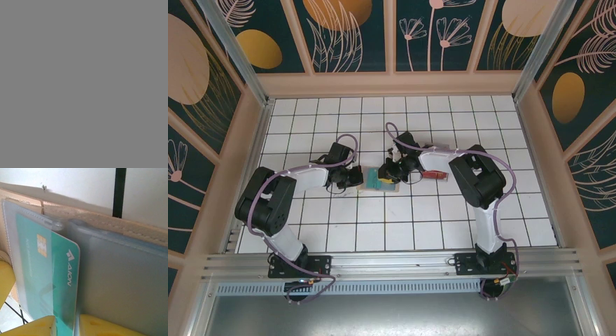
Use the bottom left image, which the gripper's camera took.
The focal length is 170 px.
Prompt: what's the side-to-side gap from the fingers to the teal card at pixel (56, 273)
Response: Maybe 0.006 metres to the left.

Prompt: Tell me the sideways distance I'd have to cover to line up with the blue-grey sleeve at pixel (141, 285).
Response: Approximately 0.026 metres to the right.

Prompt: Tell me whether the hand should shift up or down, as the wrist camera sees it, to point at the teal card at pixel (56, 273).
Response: I'd say up.

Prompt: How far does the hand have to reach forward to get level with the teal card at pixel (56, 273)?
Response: Around 0.011 metres forward.

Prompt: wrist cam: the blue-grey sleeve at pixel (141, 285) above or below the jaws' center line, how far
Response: Moving 0.037 metres up aligns it.

